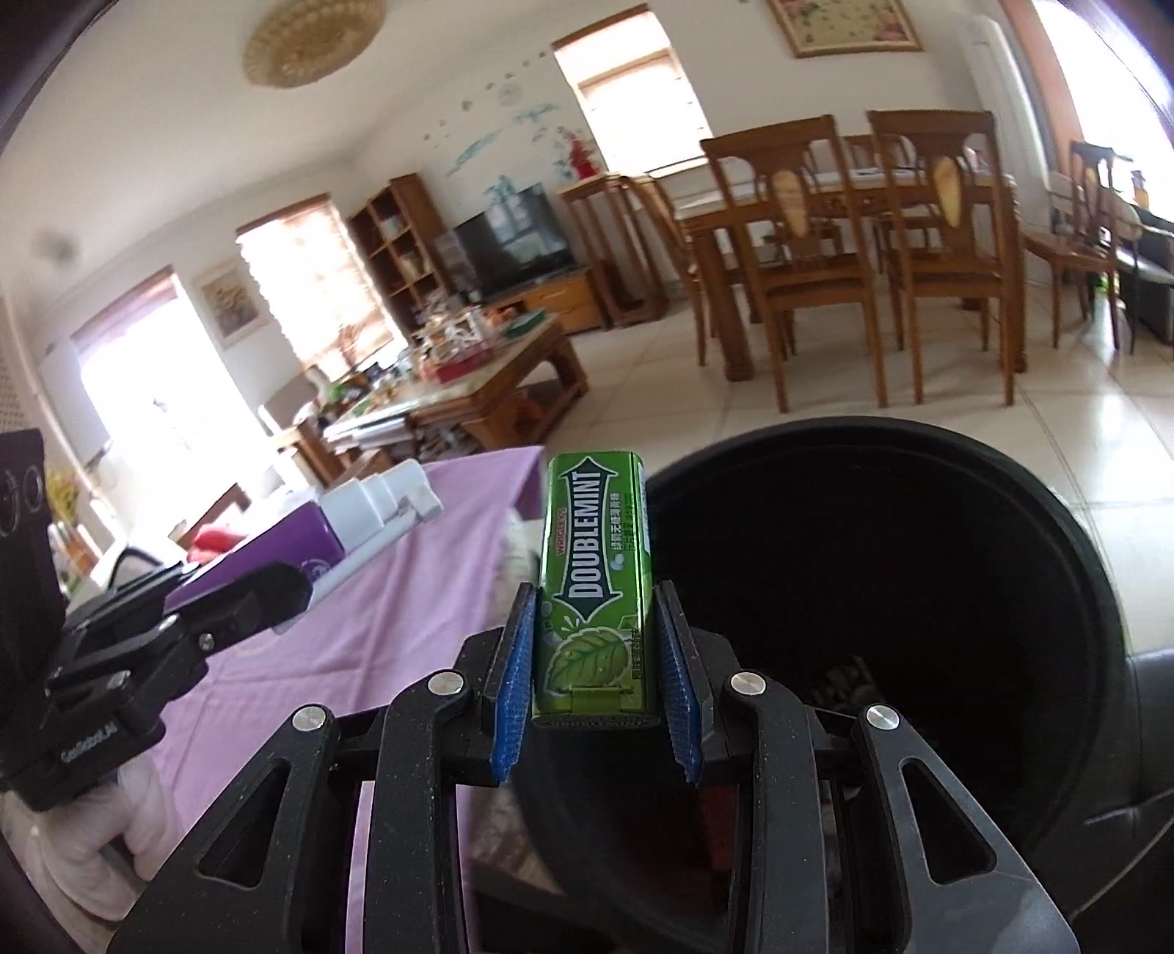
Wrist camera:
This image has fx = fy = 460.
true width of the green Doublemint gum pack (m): 0.028
